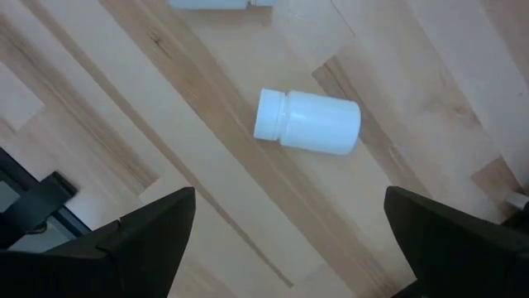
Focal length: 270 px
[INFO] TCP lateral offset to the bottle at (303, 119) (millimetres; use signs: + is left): -14
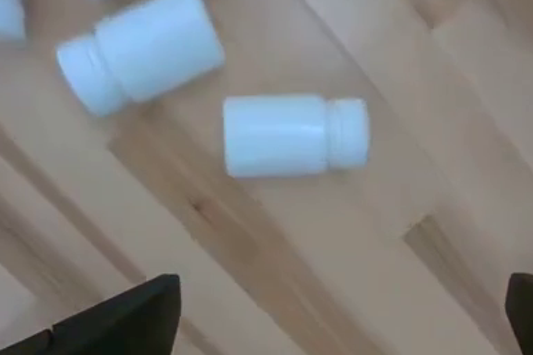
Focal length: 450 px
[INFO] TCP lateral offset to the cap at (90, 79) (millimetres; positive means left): +107
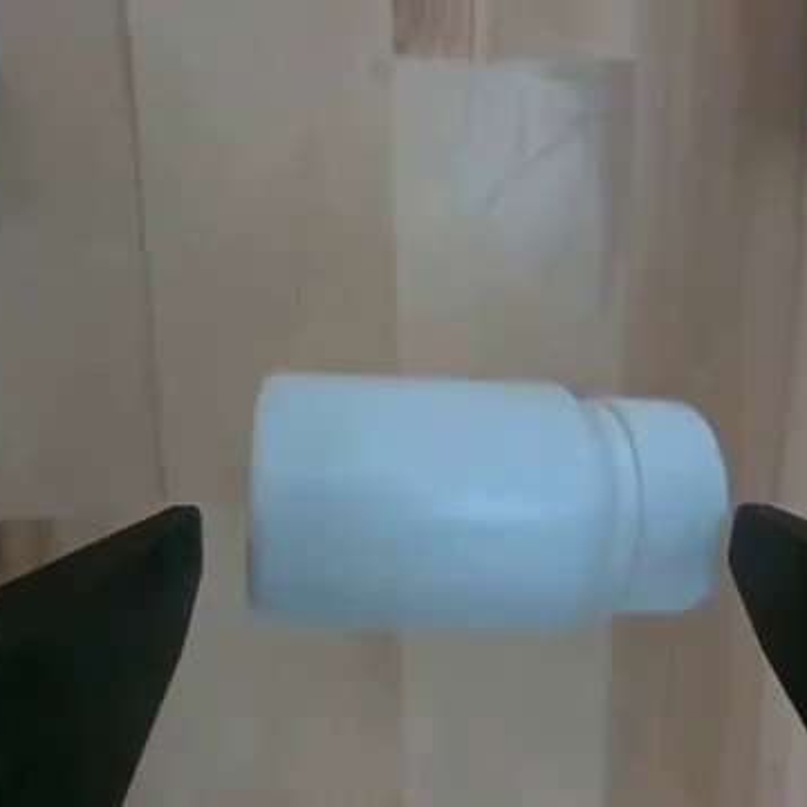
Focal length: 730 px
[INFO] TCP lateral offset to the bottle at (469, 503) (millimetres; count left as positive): +1
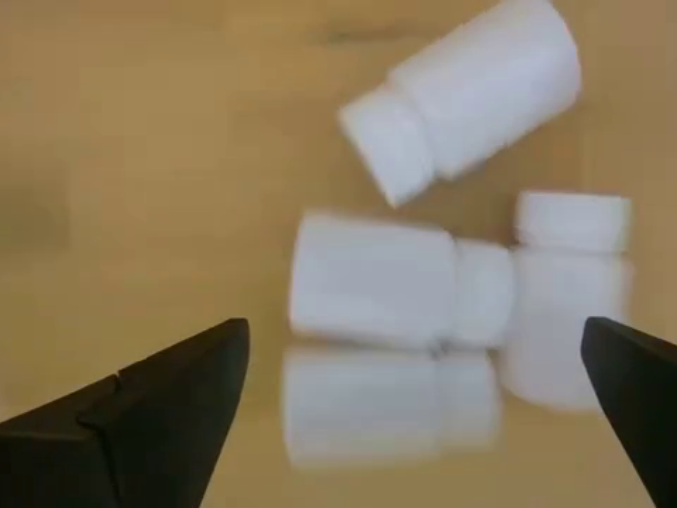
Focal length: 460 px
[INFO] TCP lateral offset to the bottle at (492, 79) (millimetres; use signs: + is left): -22
